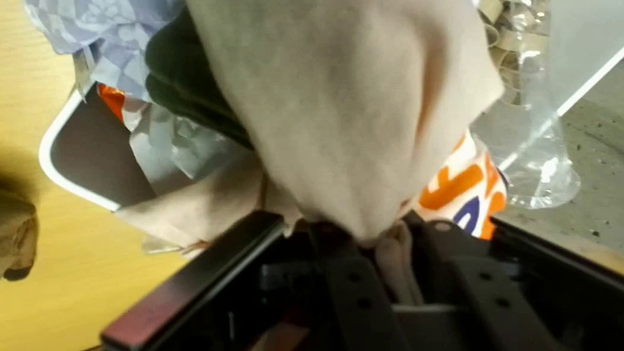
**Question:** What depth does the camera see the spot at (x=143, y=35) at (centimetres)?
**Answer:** around 19.4 centimetres

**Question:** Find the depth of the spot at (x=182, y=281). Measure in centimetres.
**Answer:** around 10.0 centimetres

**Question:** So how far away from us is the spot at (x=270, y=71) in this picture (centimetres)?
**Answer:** around 12.6 centimetres

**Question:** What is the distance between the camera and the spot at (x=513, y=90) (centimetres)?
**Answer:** around 30.8 centimetres

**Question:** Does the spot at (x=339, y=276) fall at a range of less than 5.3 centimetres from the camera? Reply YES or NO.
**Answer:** NO

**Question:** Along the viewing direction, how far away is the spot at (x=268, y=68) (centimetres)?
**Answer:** around 12.6 centimetres

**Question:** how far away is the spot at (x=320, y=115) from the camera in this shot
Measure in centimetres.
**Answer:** around 12.6 centimetres

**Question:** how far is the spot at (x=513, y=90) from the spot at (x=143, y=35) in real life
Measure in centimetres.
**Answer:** around 24.4 centimetres

